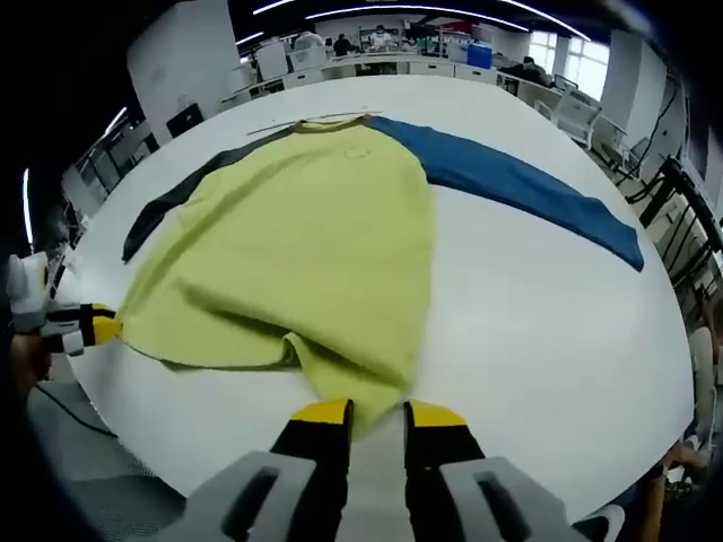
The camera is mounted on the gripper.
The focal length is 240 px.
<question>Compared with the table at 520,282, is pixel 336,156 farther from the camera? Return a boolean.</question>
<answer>True</answer>
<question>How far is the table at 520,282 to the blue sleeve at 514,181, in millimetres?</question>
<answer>Approx. 141 mm</answer>
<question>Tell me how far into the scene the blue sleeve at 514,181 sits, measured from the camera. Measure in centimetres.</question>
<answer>Approx. 21.2 cm</answer>
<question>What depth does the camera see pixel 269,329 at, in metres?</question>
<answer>Approx. 0.148 m</answer>
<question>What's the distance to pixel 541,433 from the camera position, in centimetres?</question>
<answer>Approx. 9.7 cm</answer>
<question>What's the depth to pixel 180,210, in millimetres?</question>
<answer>Approx. 243 mm</answer>
